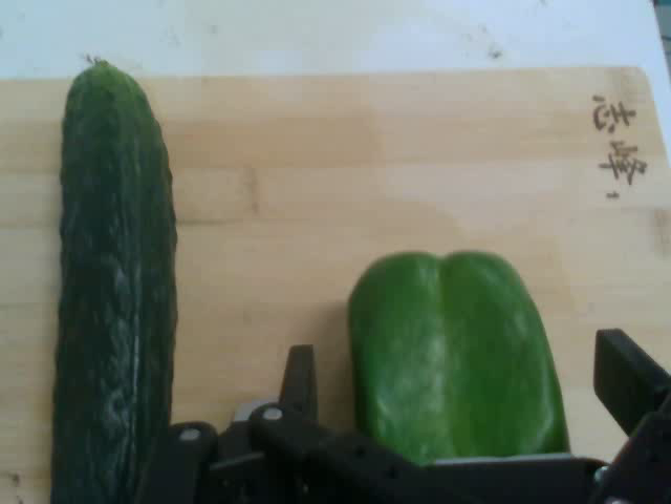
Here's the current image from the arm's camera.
| the spot at pixel (56,91) distance to camera | 0.275 meters |
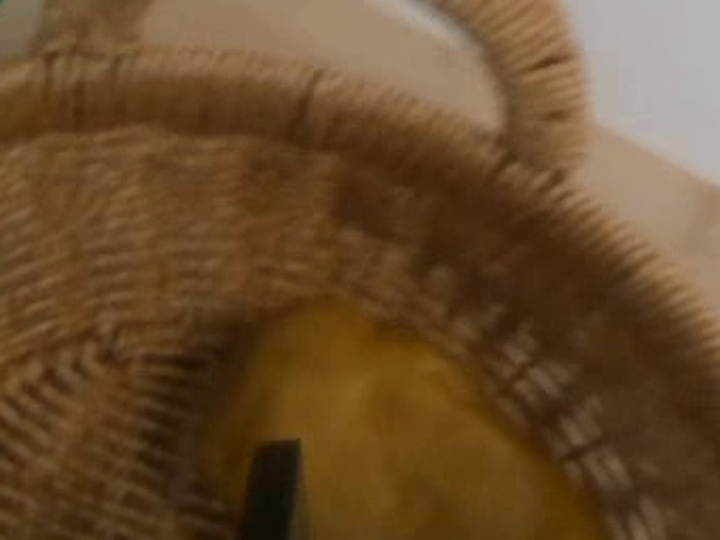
| the spot at pixel (344,481) distance to camera | 0.250 meters |
